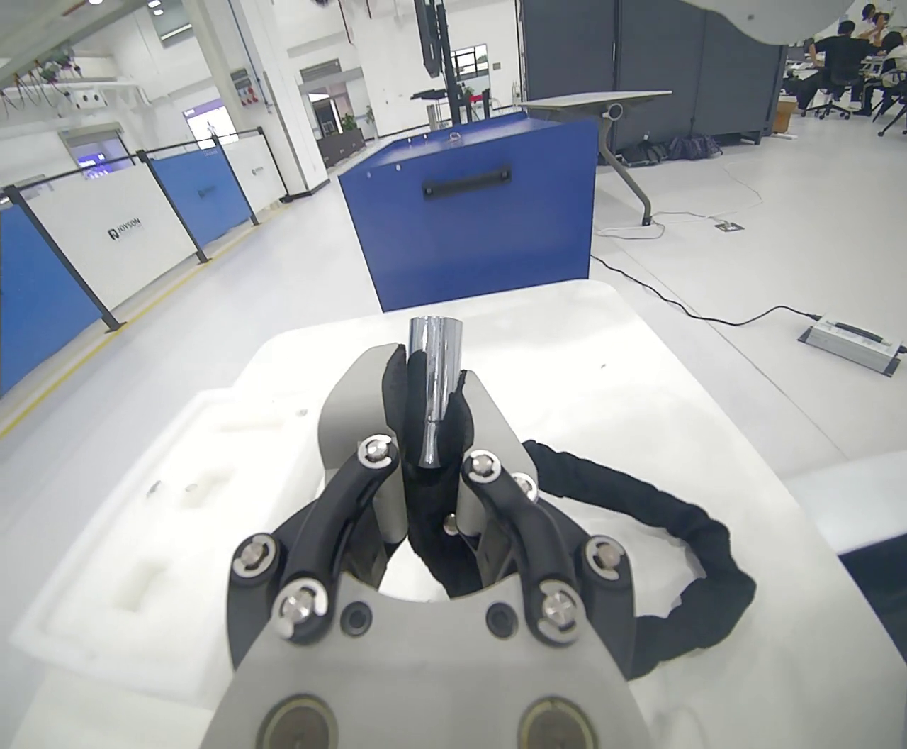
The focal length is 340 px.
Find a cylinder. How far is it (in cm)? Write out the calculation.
Location: (439, 336)
Edge pixels: (429, 467), (436, 317)
Span in the image = sqrt((436 - 429)**2 + (467 - 317)**2) = 150 px
True span ~ 5.3 cm
Distance = focal length * true span / span in the image = 340 * 5.3 / 150 = 12.0 cm
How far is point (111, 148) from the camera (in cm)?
419.1
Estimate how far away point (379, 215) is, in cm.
57.4
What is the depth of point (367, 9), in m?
5.439
